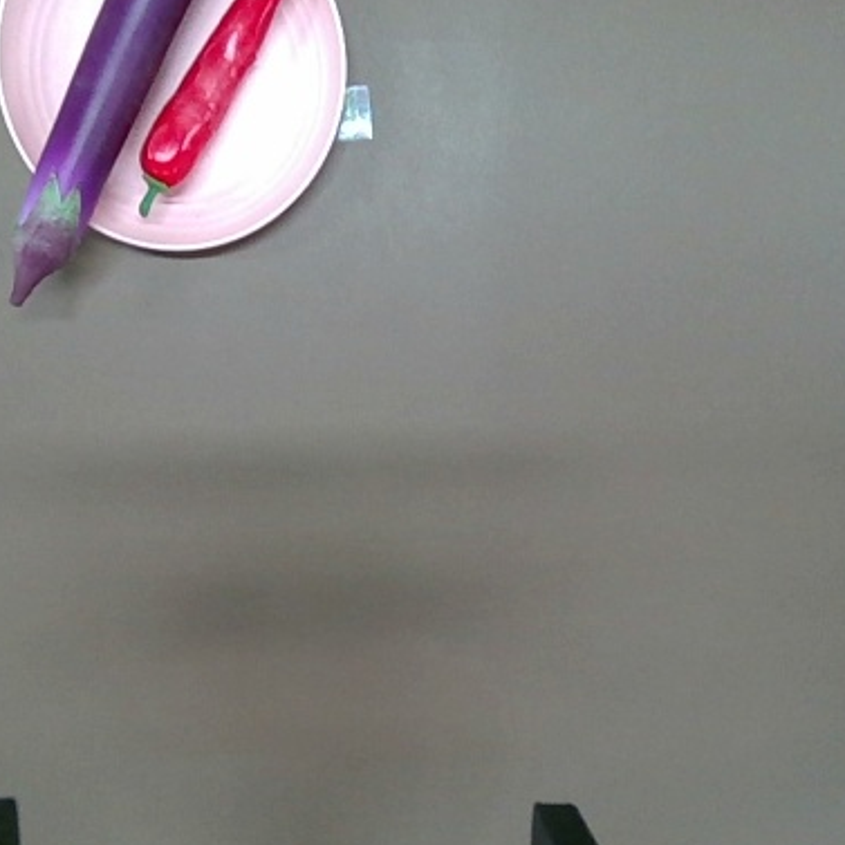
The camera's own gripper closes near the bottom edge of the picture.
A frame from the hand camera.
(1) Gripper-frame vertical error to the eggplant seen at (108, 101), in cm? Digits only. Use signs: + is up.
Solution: 24.5
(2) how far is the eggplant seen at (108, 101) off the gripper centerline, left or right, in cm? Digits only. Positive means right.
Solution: -11.2
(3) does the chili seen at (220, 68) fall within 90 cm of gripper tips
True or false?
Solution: true
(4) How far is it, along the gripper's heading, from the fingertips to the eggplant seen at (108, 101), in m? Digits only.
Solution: 0.324
